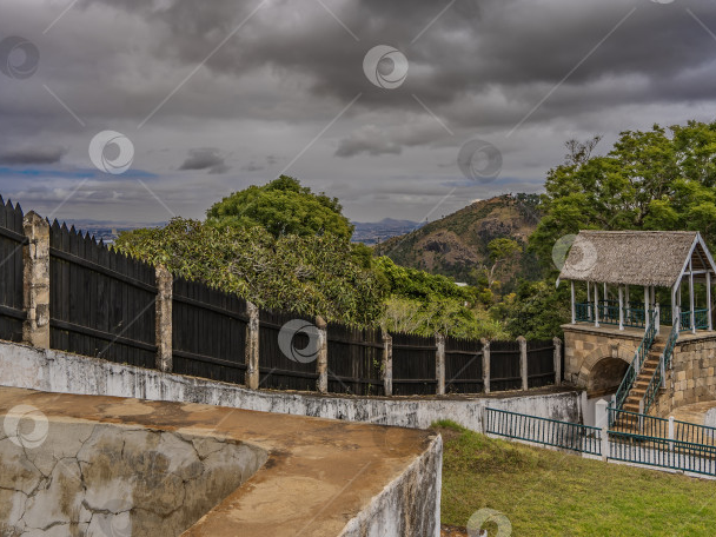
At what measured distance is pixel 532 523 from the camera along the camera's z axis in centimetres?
952

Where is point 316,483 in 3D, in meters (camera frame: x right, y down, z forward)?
(-0.18, 0.93, 2.75)

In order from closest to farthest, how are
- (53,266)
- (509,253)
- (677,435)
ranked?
(53,266), (677,435), (509,253)

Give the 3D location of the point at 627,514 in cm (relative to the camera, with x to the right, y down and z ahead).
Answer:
(437, 399, 1026)

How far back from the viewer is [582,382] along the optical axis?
21093 millimetres

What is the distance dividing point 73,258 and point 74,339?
1.07 meters

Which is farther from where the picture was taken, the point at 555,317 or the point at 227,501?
the point at 555,317

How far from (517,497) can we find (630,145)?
21.6m

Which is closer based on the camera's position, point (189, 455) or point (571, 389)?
point (189, 455)

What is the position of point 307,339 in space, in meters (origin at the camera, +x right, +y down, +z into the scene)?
(-1.04, 1.49, 13.31)

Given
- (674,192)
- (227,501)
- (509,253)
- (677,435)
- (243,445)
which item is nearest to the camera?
(227,501)

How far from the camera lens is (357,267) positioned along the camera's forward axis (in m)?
20.9

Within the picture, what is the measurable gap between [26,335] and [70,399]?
4.25m

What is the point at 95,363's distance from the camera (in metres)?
8.18

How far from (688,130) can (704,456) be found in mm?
15518

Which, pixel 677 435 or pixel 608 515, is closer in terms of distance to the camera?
pixel 608 515

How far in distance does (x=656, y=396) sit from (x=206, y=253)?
44.7ft

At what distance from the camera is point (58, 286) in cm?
821

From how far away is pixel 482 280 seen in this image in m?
57.2

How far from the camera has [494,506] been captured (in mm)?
10241

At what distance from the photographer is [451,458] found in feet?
42.2

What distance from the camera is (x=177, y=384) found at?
950 cm

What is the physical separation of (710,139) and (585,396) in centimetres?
1188
